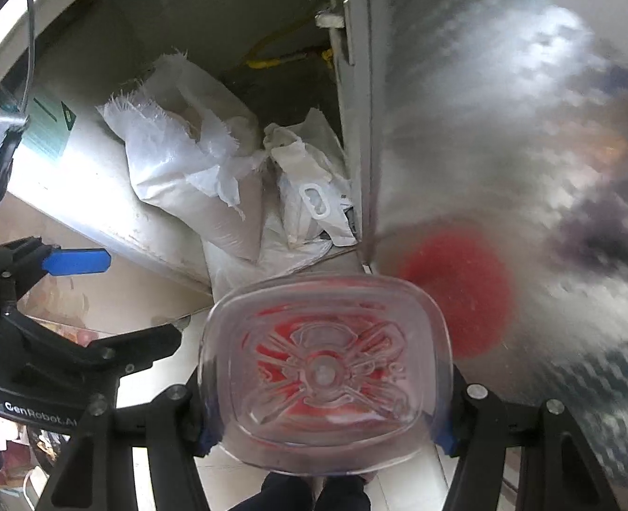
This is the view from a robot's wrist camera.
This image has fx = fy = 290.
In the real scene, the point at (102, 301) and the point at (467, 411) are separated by 59.8cm, point to point.
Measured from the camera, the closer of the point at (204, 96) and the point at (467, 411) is the point at (467, 411).
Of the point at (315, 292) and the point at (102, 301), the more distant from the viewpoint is the point at (102, 301).
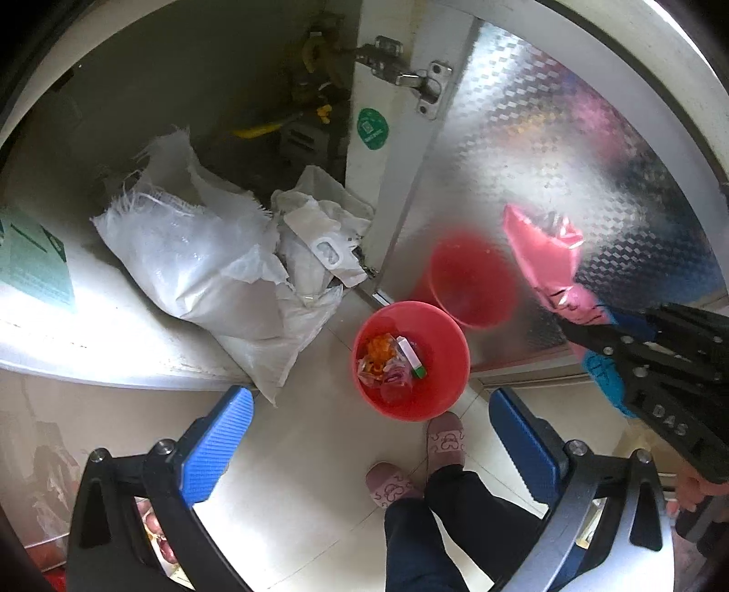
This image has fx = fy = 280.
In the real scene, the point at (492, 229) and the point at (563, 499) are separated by 28.0cm, point to point.
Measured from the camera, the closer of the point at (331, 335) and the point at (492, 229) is the point at (492, 229).
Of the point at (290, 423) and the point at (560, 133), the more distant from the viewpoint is the point at (290, 423).
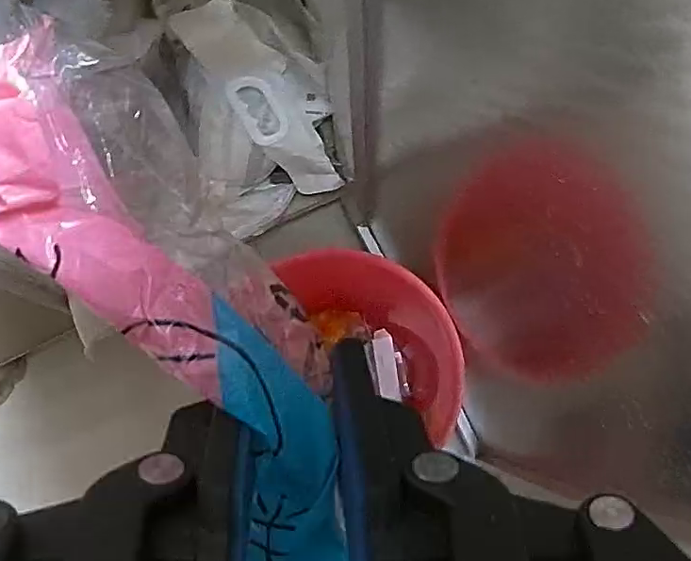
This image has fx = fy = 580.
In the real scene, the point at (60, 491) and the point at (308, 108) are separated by 64.5cm, point to point.
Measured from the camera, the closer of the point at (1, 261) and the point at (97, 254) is the point at (97, 254).
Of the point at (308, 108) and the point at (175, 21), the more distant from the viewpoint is the point at (308, 108).
